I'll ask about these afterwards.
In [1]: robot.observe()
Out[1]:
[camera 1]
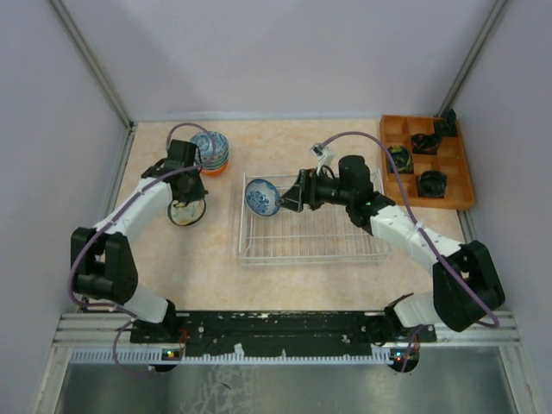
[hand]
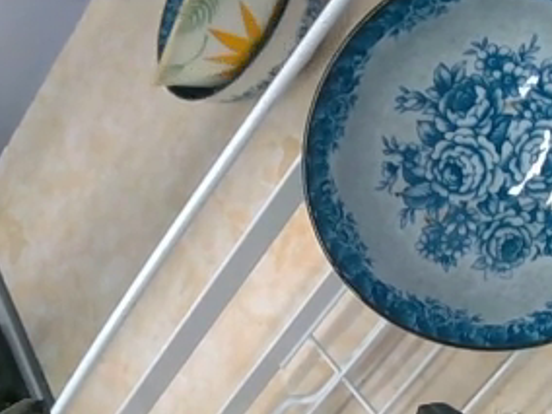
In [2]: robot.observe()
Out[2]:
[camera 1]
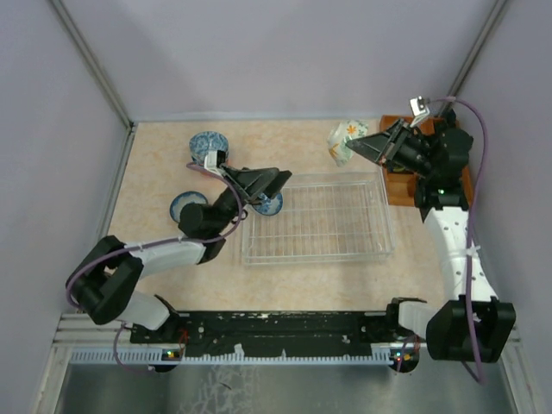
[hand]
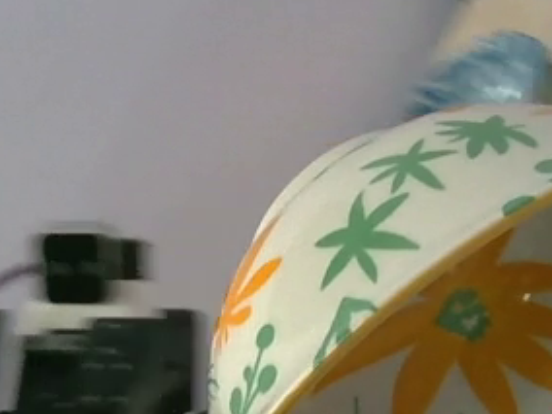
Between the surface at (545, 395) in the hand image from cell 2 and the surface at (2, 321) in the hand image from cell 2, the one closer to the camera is the surface at (545, 395) in the hand image from cell 2.
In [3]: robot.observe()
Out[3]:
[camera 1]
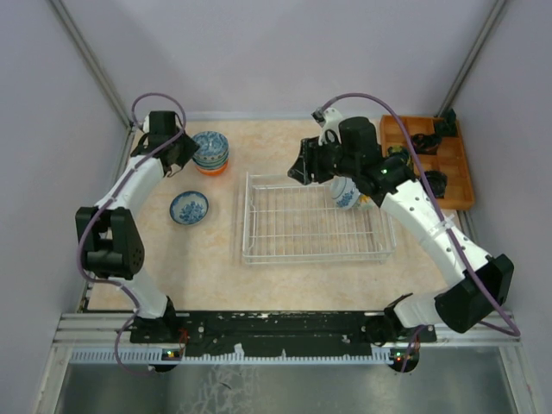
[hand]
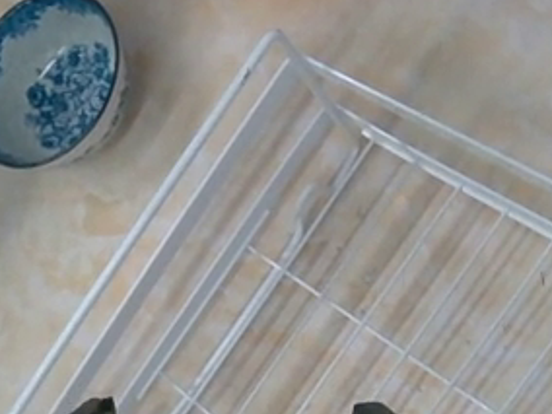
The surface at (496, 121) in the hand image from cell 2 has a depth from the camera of 12 cm.
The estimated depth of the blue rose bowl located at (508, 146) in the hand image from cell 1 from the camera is 28 cm.
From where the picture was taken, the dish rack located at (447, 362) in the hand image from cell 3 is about 40 cm away.
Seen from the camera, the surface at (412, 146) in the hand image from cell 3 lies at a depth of 44 cm.
